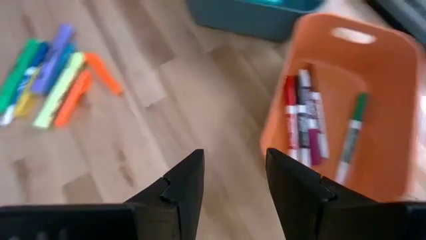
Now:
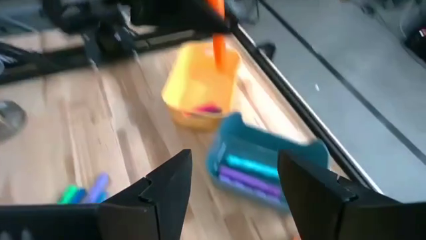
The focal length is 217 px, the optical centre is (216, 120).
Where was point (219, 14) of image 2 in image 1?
moved
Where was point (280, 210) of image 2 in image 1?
[274, 38]
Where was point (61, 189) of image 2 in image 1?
[23, 47]
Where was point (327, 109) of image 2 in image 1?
out of view
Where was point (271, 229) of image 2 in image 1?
[264, 59]
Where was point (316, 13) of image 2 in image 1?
out of view
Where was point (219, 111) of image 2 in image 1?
out of view
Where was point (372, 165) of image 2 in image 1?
hidden
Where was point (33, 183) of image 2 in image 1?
out of view
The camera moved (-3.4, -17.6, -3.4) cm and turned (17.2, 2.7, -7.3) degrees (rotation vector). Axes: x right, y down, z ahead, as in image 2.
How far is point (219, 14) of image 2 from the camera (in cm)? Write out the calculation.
Same point in image 1: it moved, so can't triangulate
Depth ≈ 17.2 cm
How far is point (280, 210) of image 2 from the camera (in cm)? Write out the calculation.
Same point in image 1: (274, 38)
Lens distortion: small
Without the rotation = (274, 38) rotated by (-17.2, -2.7, 7.3) degrees = (265, 114)
Disparity in y = 114 - 210 = -96 px
Pixels from centre = 114 - 120 = -6 px
Depth = (focal length · move down - pixels from centre · move ahead) / disparity = (217 · (-17.6) - (-6) · (-3.4)) / (-96) = (-3819.2 - 20.4) / (-96) = -3839.6 / (-96) = 40.0 cm
